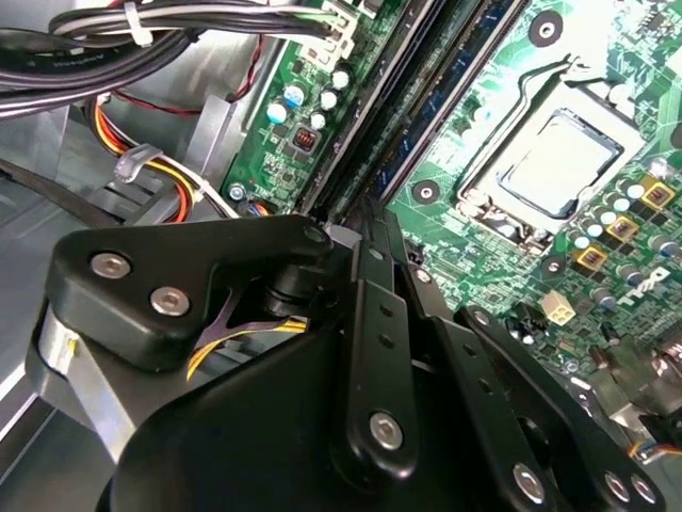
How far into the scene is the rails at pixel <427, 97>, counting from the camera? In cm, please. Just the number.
16.3
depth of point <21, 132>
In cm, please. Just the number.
14.0
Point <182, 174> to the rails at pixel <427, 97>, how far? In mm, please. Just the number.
104
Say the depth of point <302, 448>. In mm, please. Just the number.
64
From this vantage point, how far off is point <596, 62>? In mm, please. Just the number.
157
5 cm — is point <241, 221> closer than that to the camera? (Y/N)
N
